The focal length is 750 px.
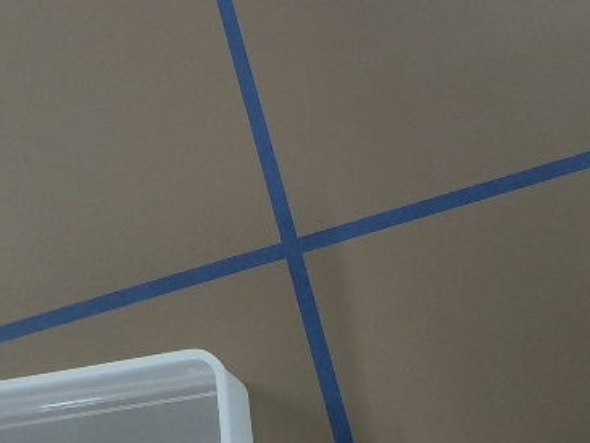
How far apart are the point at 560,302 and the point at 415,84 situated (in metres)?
0.16

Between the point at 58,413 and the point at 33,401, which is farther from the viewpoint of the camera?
the point at 58,413

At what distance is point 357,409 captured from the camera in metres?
0.43

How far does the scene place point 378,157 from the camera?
1.507ft

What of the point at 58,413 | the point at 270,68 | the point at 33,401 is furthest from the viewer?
the point at 270,68

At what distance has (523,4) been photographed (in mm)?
470

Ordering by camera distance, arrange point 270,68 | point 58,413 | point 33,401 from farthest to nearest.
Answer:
point 270,68 → point 58,413 → point 33,401

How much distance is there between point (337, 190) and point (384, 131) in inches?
1.89

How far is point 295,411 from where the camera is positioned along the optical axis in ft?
1.41

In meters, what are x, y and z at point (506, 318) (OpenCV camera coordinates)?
(0.121, 0.055, 0.427)

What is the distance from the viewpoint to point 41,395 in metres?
0.40

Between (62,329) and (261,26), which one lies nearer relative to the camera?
(62,329)

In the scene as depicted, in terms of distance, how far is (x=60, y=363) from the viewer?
0.46 m

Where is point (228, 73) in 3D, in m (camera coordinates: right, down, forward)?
(-0.043, -0.096, 0.486)

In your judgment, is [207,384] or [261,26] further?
[261,26]

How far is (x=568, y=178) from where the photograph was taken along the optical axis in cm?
44.1

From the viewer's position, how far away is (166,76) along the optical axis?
0.49 metres

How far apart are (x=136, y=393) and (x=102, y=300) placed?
0.197ft

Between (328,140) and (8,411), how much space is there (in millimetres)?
244

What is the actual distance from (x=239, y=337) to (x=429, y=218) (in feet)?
0.43

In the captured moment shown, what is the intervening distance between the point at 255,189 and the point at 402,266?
0.334 ft

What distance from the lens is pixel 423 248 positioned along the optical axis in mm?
442

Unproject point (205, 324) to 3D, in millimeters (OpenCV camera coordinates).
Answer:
(-52, 60, 450)
